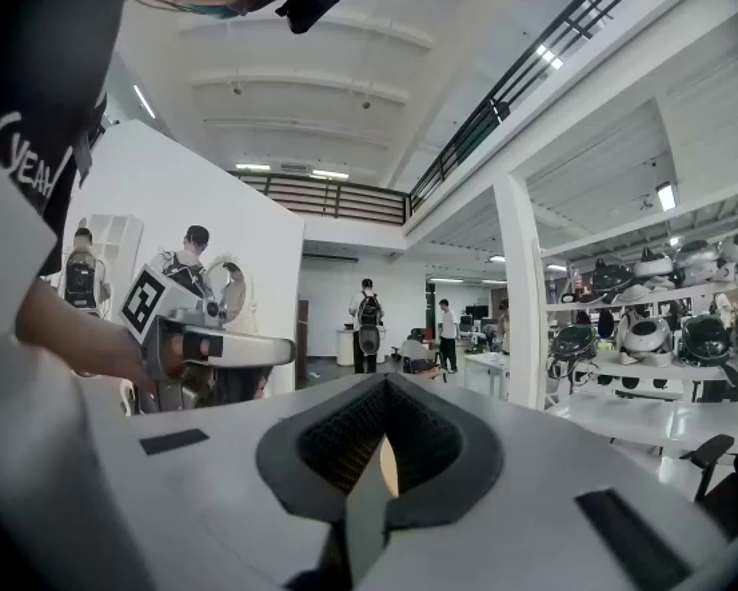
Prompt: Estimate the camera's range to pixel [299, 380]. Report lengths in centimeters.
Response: It's 310.7 centimeters away.

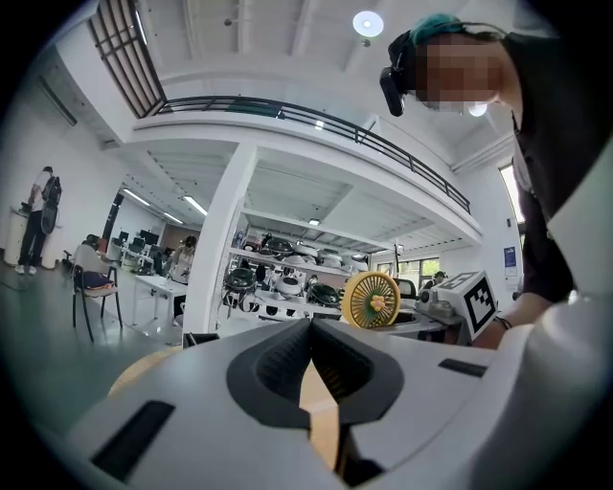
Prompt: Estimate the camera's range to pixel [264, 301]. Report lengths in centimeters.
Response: It's 127.6 centimeters away.

